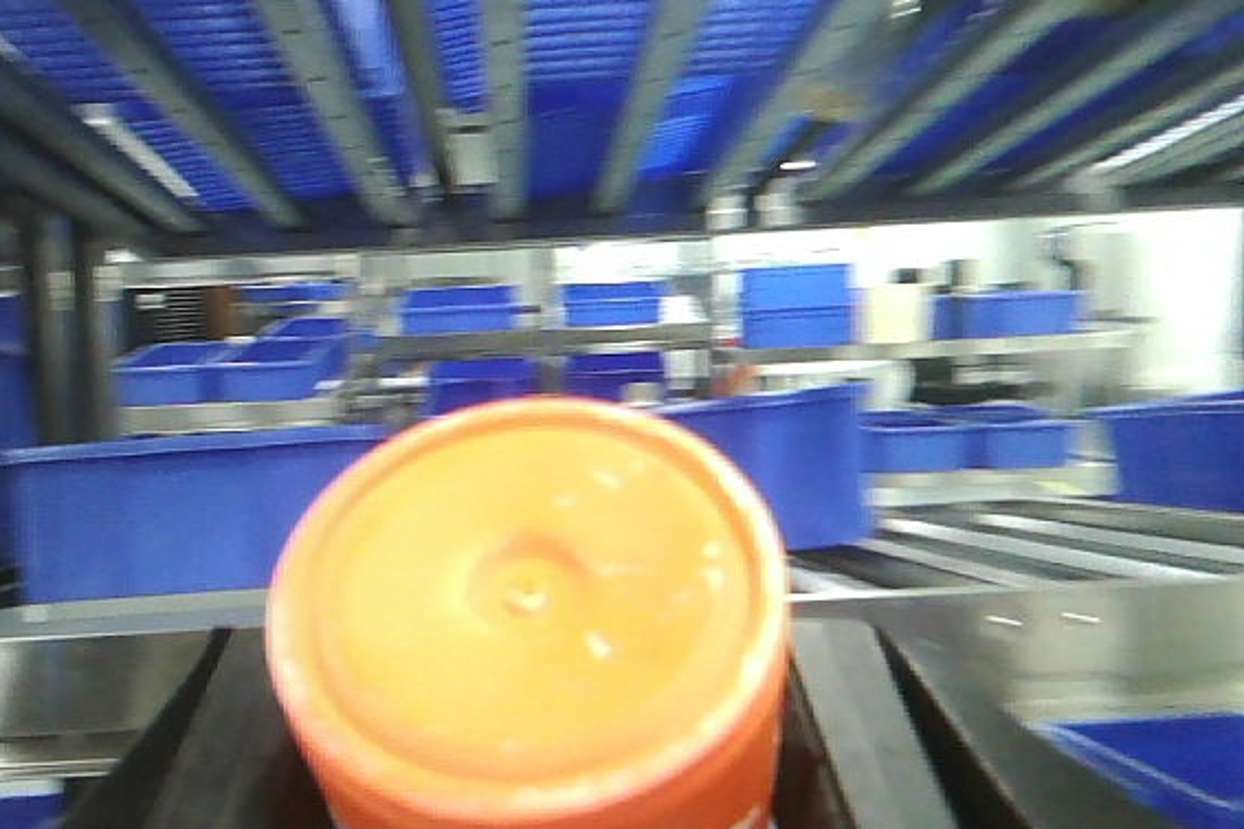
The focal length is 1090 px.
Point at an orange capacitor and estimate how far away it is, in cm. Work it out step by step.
Pixel: (530, 654)
Endpoints: (271, 679), (785, 679)
Apparent size = 785 − 271 = 514 px
True size ≈ 4.3 cm
Distance = focal length × true size / apparent size = 1090 × 4.3 / 514 = 9.1 cm
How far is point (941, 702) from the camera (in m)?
0.10
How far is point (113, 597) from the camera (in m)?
1.00
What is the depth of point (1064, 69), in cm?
134.9
